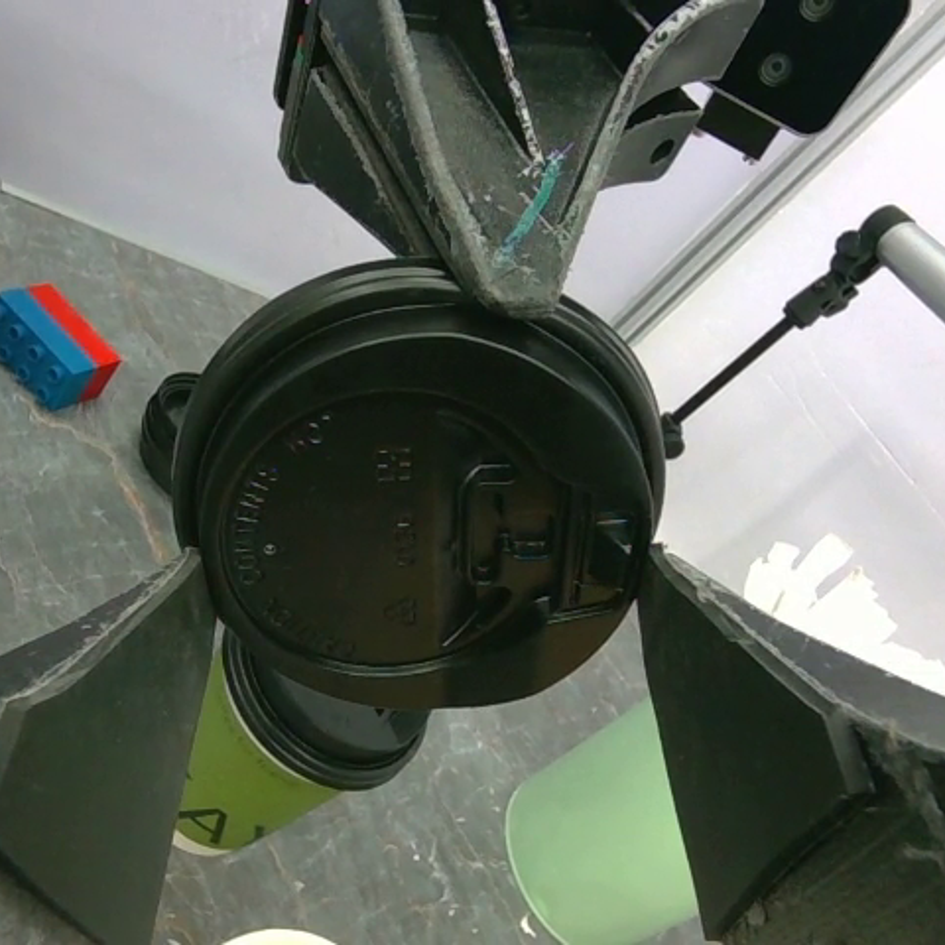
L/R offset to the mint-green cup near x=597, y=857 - right 86 mm
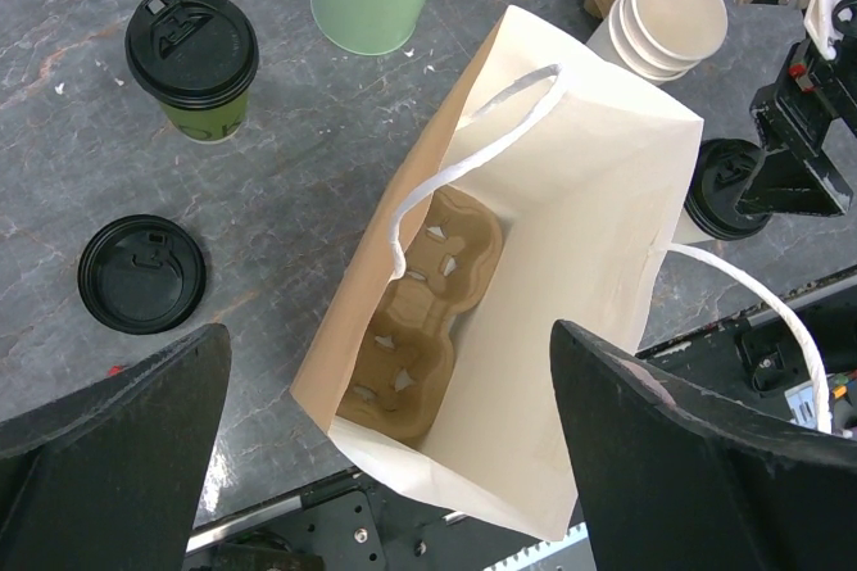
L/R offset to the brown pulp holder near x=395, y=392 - right 4 mm
